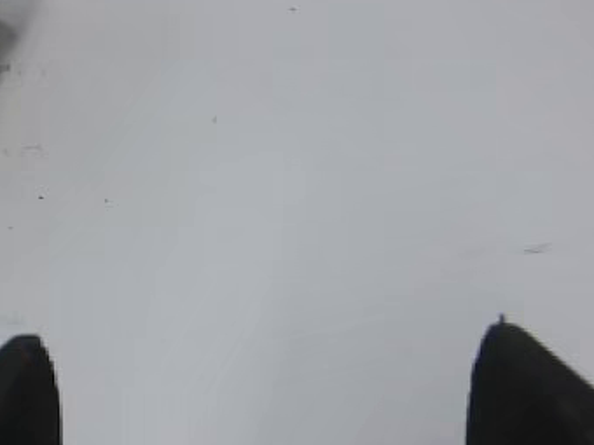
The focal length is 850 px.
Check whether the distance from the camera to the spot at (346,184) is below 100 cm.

yes

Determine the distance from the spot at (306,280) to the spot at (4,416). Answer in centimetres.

29.8 cm

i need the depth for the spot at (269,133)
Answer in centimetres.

43.7 cm

